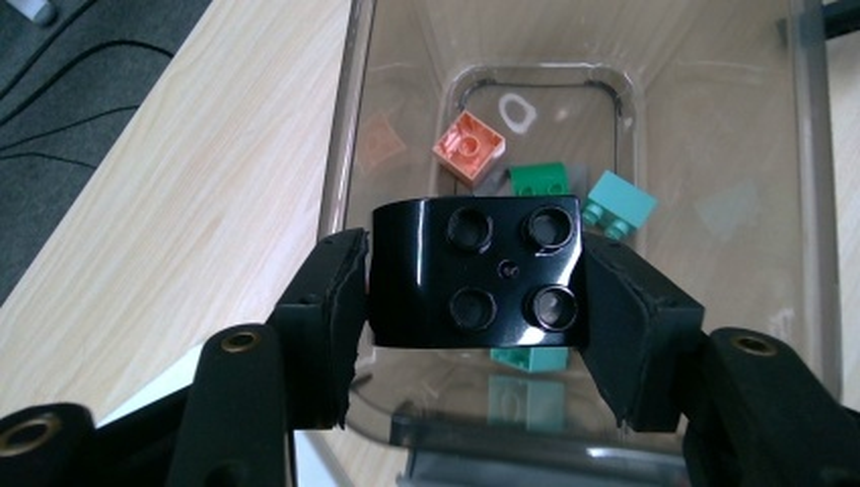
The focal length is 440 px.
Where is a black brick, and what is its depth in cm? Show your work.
Pixel: (475, 272)
Endpoints: (475, 197), (477, 347)
Span in pixels = √((477 - 475)² + (347 - 197)²) = 150 px
Real span ≈ 3.2 cm
Distance = focal length · real span / span in pixels = 440 · 3.2 / 150 = 9.4 cm
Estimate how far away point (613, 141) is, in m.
0.278
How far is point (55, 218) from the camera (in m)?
1.082
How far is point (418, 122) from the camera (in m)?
0.260
